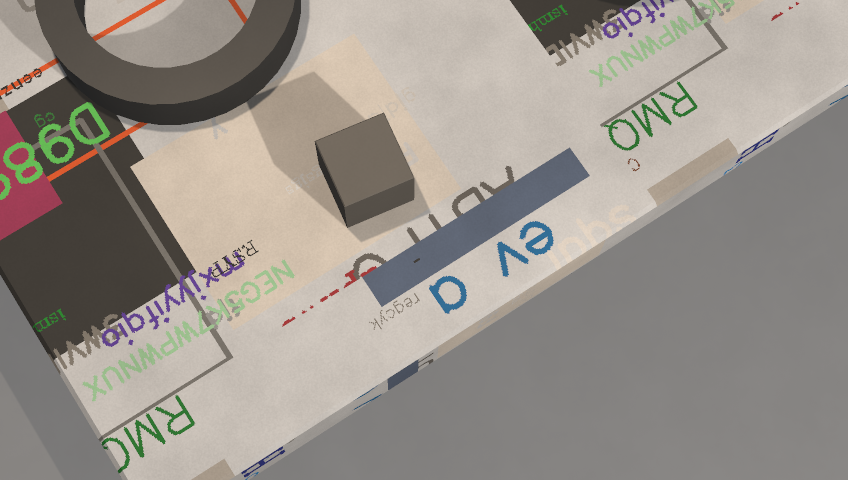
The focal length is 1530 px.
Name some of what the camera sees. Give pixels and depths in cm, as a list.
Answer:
- cube [365,170]: 59.8 cm

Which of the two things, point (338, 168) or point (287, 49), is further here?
point (287, 49)

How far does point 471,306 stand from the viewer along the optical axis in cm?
61.4

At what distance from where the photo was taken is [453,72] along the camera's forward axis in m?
0.641

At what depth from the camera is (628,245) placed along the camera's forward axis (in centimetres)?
153.5

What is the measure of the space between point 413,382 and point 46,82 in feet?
2.929

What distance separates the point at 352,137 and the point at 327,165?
0.59 inches

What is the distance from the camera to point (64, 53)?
24.25 inches

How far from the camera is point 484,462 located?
1.474 meters

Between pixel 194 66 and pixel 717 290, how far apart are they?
0.993m

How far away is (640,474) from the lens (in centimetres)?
147.2

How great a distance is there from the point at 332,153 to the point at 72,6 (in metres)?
0.125

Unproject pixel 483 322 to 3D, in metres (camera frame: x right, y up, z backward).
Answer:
(0.024, -0.034, -0.625)

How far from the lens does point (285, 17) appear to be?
0.621 meters

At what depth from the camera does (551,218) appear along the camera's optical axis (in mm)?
624

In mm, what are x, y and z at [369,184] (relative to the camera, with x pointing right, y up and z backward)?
(-21, 22, -596)
